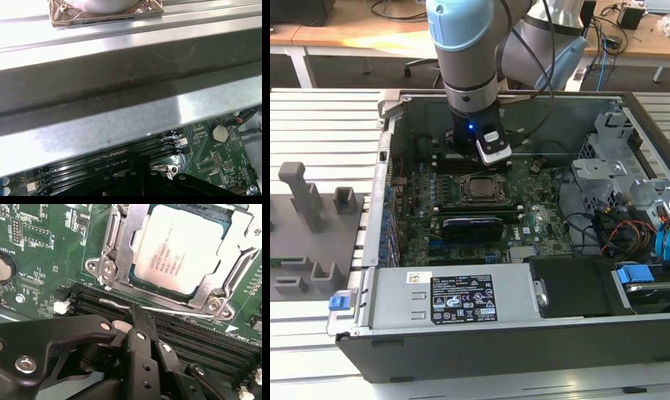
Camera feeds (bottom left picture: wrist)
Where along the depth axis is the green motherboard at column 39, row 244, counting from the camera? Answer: 15.9 cm
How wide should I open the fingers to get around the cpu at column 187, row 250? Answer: 4.4 cm
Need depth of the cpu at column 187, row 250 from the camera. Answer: 13.2 cm
